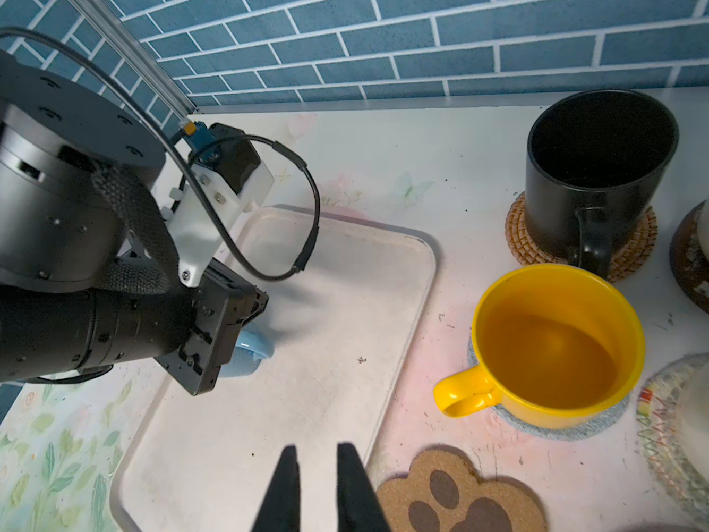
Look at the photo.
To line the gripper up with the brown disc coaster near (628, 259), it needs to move 25.6 centimeters to the right.
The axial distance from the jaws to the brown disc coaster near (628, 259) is 19.2 centimeters.
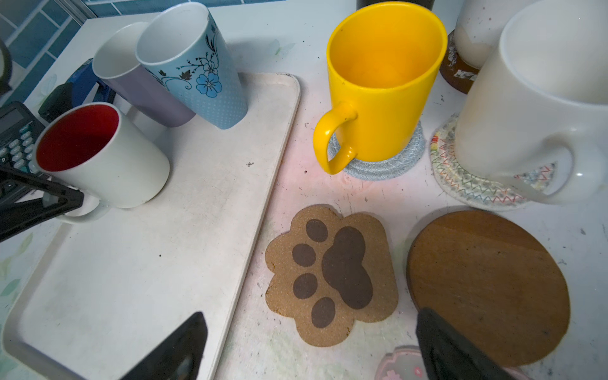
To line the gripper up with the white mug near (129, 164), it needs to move 18.9 centimeters to the left.
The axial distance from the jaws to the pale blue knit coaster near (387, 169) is 15.0 centimeters.
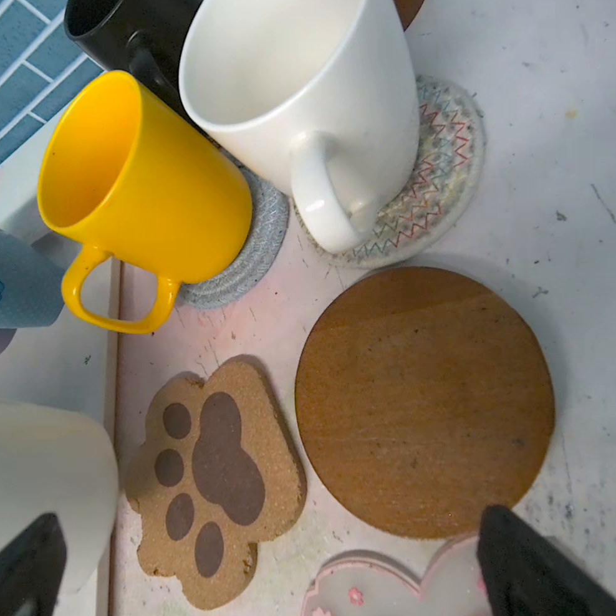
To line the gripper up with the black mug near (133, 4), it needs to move 7.3 centimeters to the left.
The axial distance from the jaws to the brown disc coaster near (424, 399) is 8.0 centimeters.
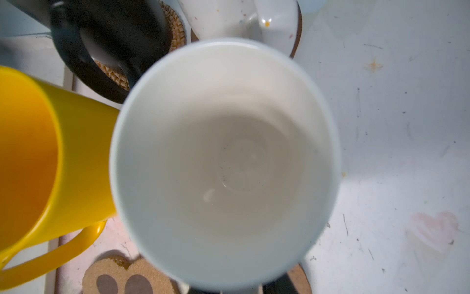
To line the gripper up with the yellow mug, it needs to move 7.8 centimeters to the left.
